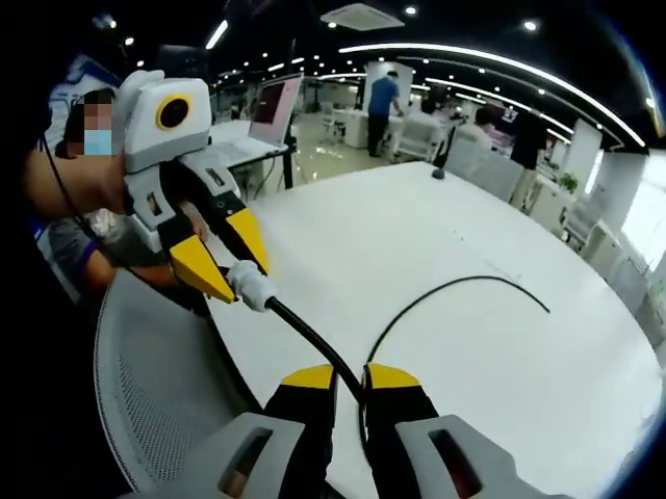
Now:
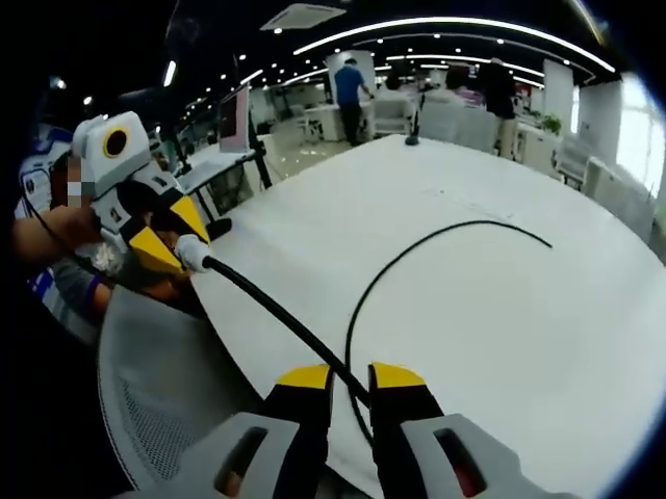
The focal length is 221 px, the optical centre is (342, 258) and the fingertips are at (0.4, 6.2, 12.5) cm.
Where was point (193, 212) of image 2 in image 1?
[253, 230]
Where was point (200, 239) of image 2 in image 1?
[260, 269]
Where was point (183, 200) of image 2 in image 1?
[244, 212]
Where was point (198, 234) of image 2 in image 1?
[257, 261]
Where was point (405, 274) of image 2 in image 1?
[419, 320]
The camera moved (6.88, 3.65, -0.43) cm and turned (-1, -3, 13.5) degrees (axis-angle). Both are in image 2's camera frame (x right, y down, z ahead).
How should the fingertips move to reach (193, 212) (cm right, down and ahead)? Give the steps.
In image 1: (253, 230)
Lens distortion: too large to triangulate
Depth by eye ~ 14.2 cm
Right of the camera ~ -11.7 cm
Down from the camera ~ -3.6 cm
Offset = (right, down, depth) - fingertips = (-11.7, -3.6, 14.2) - (0.4, 6.2, 12.5) = (-12.1, -9.8, 1.7) cm
Is that point where the fingertips would close? no
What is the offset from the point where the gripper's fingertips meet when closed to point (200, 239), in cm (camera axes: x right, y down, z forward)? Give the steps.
In image 1: (260, 269)
Lens distortion: too large to triangulate
Depth by eye ~ 13.9 cm
Right of the camera ~ -10.5 cm
Down from the camera ~ -1.4 cm
Offset = (right, down, depth) - fingertips = (-10.5, -1.4, 13.9) - (0.4, 6.2, 12.5) = (-10.9, -7.6, 1.4) cm
Is that point where the fingertips would close? no
